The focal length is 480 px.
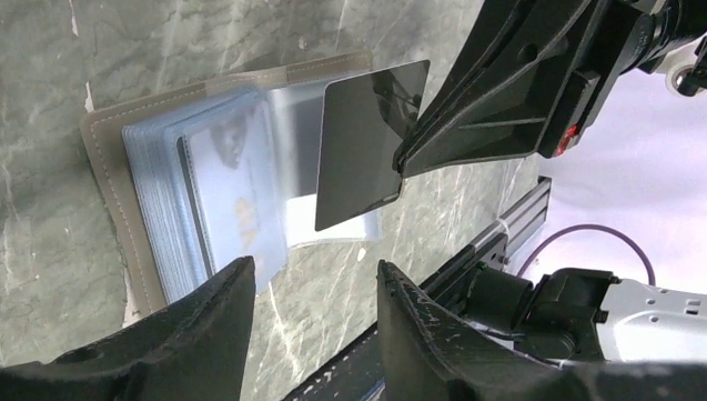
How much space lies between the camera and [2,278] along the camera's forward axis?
0.163 m

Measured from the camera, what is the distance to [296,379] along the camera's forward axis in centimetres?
32.5

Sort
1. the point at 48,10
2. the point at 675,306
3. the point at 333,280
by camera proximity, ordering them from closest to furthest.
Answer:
the point at 48,10
the point at 333,280
the point at 675,306

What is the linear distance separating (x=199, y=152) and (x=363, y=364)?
270 mm

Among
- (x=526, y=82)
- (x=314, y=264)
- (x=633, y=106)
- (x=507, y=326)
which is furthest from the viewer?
(x=633, y=106)

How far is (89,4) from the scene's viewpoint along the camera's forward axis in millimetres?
167

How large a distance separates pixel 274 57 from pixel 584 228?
2.089 feet

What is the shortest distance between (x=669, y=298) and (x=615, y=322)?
1.96 inches

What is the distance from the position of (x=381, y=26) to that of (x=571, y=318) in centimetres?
30.9

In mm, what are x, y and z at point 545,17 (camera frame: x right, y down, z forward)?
(85, -81, 216)

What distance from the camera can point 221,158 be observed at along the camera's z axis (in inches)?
7.77

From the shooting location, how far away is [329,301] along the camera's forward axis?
334 millimetres

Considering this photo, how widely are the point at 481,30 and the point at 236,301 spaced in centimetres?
18.3

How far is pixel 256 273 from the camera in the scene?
0.767 feet

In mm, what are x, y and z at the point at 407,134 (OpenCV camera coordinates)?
(27, -32, 242)

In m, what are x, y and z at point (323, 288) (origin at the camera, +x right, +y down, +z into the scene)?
(-0.021, 0.060, 0.326)

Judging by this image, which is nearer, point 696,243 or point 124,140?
point 124,140

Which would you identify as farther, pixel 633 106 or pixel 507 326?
pixel 633 106

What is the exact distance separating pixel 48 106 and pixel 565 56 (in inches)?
8.65

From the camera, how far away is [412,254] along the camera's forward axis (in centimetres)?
42.3

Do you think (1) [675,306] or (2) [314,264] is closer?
(2) [314,264]

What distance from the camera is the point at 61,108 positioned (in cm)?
16.7

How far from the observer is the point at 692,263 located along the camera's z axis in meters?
0.660
